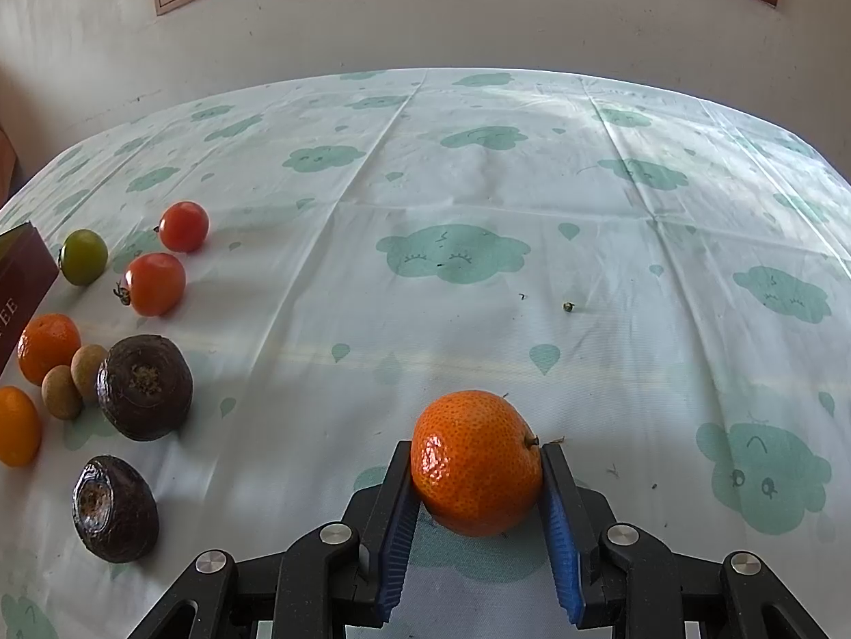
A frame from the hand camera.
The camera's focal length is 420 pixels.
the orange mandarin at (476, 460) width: 3 centimetres.
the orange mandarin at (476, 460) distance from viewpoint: 10 centimetres.
